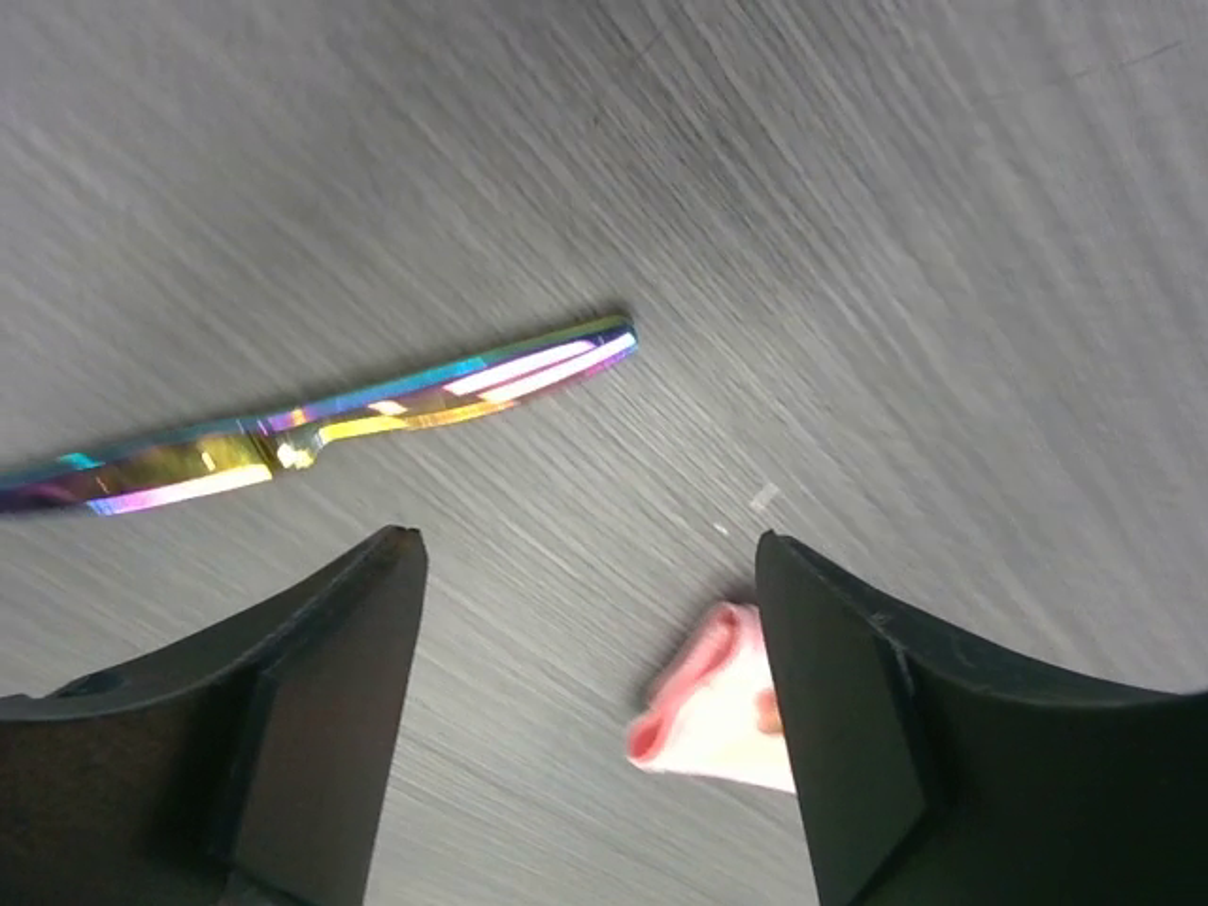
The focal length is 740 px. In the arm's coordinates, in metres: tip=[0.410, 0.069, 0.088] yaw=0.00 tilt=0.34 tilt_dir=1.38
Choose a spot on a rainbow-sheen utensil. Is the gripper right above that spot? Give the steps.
Rainbow-sheen utensil: pixel (229, 453)
Going straight down, the gripper lands at: (573, 387)
Gap right in the picture ≈ -0.102 m
Gap up in the picture ≈ -0.019 m
Picture right, in the arm's axes = (cos(yaw), sin(yaw)) = (cos(0.00), sin(0.00)) = (1.000, 0.000)
Picture up, in the arm's axes = (-sin(yaw), cos(yaw)) = (0.000, 1.000)
Move = gap right × picture right + gap up × picture up = -0.102 × (1.000, 0.000) + (-0.019) × (0.000, 1.000) = (-0.102, -0.019) m
Target = tip + move = (0.410, 0.069) + (-0.102, -0.019) = (0.308, 0.050) m
Distance to move = √((-0.102)² + (-0.019)²) = 0.104 m
Lined up (within 0.02 m)? 0.104 ≥ 0.02, so no
